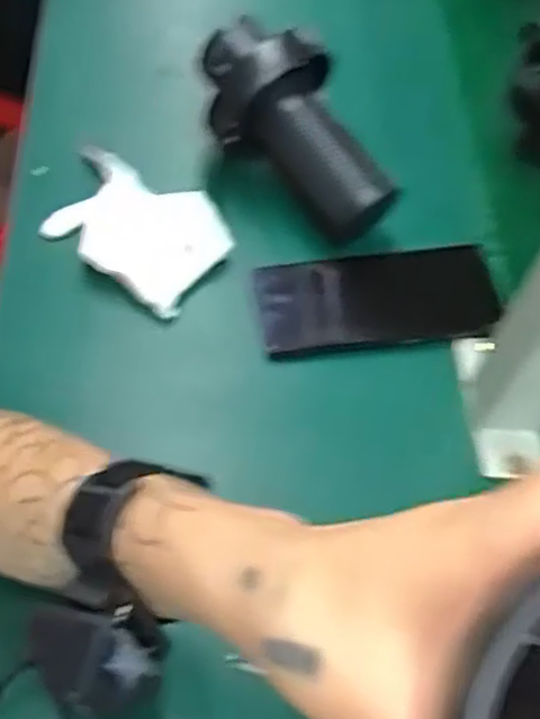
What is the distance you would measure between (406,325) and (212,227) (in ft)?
0.484

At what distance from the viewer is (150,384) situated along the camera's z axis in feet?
1.727

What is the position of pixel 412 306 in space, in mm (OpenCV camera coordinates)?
(92, -35, 544)

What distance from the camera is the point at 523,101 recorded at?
608 mm

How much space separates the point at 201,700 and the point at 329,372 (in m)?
0.220

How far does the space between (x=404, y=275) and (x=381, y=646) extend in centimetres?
37.9

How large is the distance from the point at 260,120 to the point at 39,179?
0.558 ft

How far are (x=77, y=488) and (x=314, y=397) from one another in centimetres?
23.0

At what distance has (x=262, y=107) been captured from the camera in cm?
56.0

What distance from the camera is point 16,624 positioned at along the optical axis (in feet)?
1.342

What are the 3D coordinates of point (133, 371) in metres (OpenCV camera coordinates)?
(-0.093, 0.008, 0.530)

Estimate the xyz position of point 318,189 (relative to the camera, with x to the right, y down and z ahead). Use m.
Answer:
(0.032, -0.117, 0.565)

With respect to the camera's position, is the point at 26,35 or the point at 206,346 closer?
the point at 206,346

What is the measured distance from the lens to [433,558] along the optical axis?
7.88 inches

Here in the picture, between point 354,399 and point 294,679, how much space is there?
31.3 cm

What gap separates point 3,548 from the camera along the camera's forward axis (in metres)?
0.343

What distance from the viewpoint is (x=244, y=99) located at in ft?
1.847

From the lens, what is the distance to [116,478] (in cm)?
30.4

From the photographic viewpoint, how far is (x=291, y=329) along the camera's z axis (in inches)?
20.72
